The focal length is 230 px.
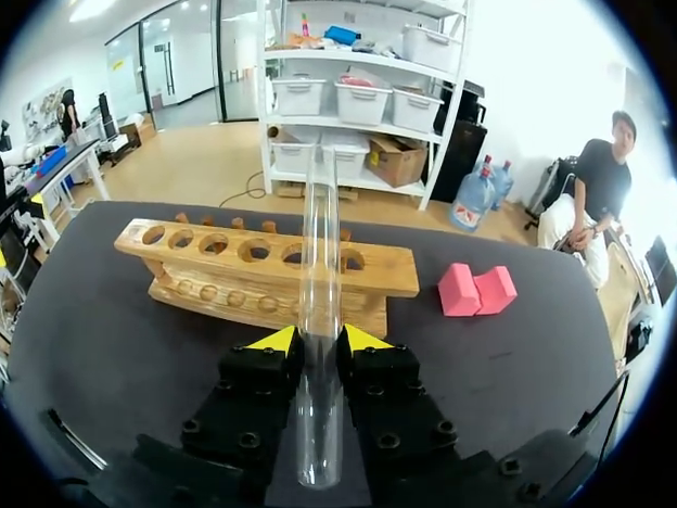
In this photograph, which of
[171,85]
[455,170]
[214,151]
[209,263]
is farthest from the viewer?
[171,85]

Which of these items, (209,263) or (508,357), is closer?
(209,263)

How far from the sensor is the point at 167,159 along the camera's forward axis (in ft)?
6.406

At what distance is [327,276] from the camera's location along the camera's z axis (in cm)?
11.3

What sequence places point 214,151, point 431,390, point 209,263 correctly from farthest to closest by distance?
point 214,151, point 431,390, point 209,263

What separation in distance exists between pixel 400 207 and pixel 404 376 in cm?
163.3

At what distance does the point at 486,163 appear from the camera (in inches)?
57.81

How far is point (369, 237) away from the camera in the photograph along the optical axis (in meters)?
0.281

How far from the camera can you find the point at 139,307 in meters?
0.173

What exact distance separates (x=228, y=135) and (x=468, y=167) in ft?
8.780

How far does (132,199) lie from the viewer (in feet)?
4.834

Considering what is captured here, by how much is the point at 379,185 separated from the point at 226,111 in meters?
2.784

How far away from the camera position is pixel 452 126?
111.4 centimetres

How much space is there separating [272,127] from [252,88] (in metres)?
2.198

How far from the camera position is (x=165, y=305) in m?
0.183

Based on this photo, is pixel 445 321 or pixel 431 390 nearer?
pixel 431 390

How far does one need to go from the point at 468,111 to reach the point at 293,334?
1864 millimetres

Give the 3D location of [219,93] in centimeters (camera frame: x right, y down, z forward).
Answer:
(-165.7, -226.0, 233.1)

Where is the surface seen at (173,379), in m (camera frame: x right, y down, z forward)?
(-0.142, 0.113, 0.139)

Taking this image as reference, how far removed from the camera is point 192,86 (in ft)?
8.219

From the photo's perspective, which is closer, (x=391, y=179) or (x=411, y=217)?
(x=391, y=179)

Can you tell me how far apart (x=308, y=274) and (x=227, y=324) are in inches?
4.98

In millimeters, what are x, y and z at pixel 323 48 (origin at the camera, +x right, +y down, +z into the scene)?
(-62, -1117, 871)
